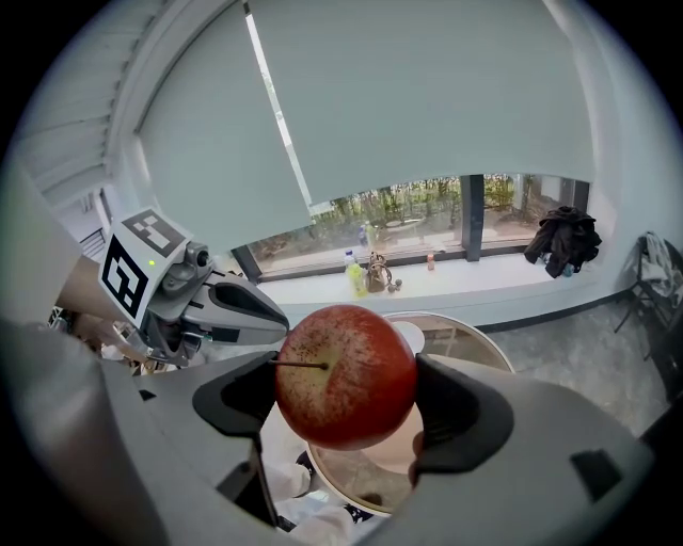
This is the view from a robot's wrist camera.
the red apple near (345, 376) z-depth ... 0.056 m
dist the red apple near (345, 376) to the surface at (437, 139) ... 0.927 m
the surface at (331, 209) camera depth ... 1.049 m
